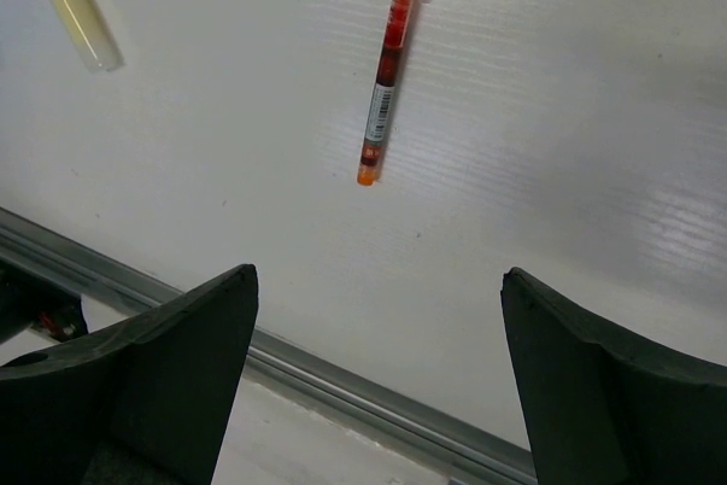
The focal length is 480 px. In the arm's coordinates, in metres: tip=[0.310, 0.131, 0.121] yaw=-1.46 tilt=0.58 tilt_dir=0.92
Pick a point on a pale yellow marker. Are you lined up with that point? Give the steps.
Pale yellow marker: pixel (103, 51)
Spot straight below the gripper: (479, 165)
Error right in the picture ~ -0.250 m
Error up in the picture ~ 0.042 m
Picture right, in the arm's axes = (cos(yaw), sin(yaw)) = (cos(-1.46), sin(-1.46)) = (0.111, -0.994)
Picture up, in the arm's axes = (-sin(yaw), cos(yaw)) = (0.994, 0.111)
Move = error right * picture right + error up * picture up = -0.250 * (0.111, -0.994) + 0.042 * (0.994, 0.111) = (0.014, 0.253) m
Target = tip + move = (0.310, 0.131) + (0.014, 0.253) = (0.324, 0.384) m
Distance to move = sqrt(0.014**2 + 0.253**2) = 0.253 m
Lined up (within 0.02 m)? 0.253 >= 0.02, so no
